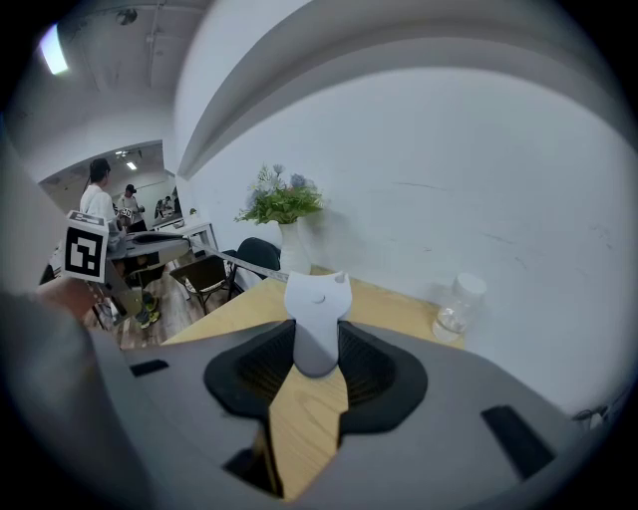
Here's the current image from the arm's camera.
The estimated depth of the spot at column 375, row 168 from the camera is 32.5 cm.
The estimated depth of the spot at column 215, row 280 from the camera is 96.8 cm.
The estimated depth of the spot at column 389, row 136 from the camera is 27.4 cm.
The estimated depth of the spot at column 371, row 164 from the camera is 32.6 cm.
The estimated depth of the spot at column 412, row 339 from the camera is 7.3 cm.
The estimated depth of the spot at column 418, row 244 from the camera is 32.5 cm.
